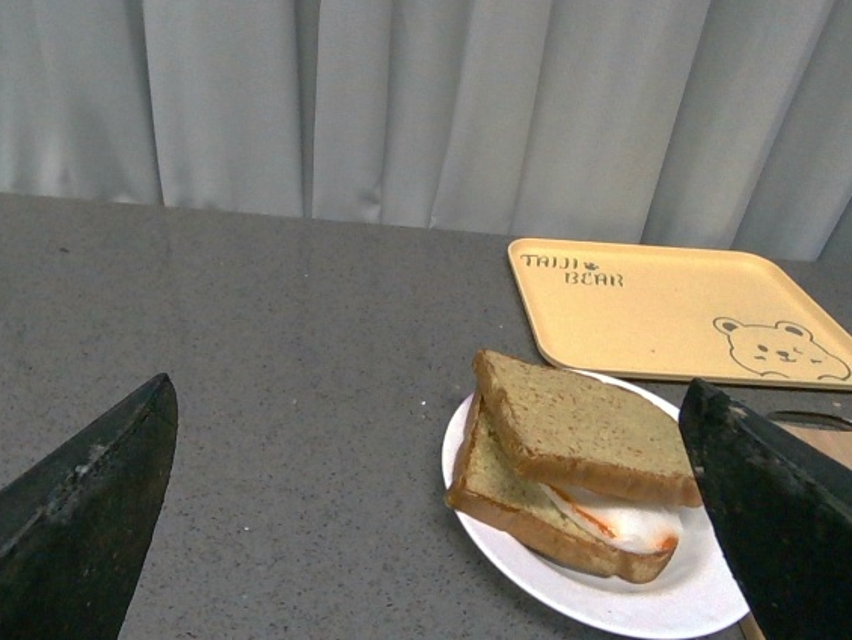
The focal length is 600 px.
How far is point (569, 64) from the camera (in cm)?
62.0
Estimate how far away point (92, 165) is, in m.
0.725
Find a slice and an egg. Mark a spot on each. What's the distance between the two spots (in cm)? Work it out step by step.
Slice: at (487, 492), depth ~ 35.3 cm
Egg: at (635, 527), depth ~ 35.0 cm
Gap in the image plane ~ 8.8 cm
Depth gap = 35.3 - 35.0 = 0.3 cm
Straight-line distance = sqrt(gap in the image plane**2 + depth gap**2) = sqrt(8.8**2 + 0.3**2) = 8.8 cm
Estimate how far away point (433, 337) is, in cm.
55.4
